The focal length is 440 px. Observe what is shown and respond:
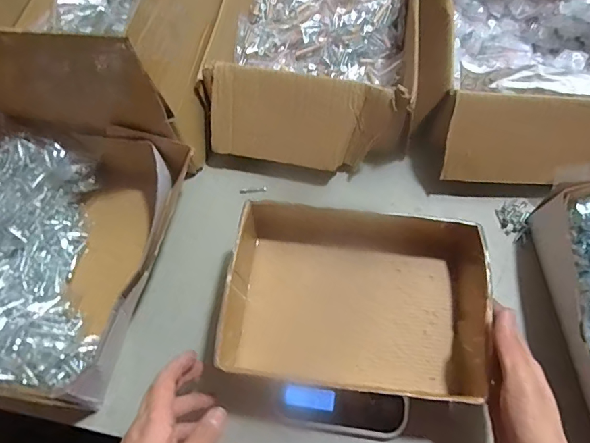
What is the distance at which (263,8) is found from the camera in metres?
0.659

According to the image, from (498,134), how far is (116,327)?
0.504m

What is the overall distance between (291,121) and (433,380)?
33.5 centimetres

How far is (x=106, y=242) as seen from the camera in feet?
1.876

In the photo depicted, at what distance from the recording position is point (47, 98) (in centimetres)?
61.8

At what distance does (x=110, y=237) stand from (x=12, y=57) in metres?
0.246

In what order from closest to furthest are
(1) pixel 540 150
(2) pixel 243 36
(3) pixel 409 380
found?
(3) pixel 409 380
(1) pixel 540 150
(2) pixel 243 36

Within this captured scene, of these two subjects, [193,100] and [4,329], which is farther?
[193,100]

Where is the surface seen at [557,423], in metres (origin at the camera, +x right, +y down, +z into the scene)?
(0.202, 0.155, 0.345)

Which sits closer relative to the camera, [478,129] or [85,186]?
[478,129]

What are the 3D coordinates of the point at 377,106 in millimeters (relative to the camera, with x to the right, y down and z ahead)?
(97, -136, 510)

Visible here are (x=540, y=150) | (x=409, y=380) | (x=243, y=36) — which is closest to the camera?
(x=409, y=380)

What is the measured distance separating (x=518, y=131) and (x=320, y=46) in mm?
304

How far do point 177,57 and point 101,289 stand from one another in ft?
0.963

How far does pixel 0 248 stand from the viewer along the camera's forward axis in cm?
51.7

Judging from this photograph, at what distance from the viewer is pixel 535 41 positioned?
60.6 cm

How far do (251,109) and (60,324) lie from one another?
32.8 cm

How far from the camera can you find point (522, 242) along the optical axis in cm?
54.2

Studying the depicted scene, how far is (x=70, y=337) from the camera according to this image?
1.649 feet

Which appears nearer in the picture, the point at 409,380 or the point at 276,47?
the point at 409,380

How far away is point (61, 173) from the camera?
1.738 ft

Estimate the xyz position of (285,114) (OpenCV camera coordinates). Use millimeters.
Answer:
(-12, -134, 544)

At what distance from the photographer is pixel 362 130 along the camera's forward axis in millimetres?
541
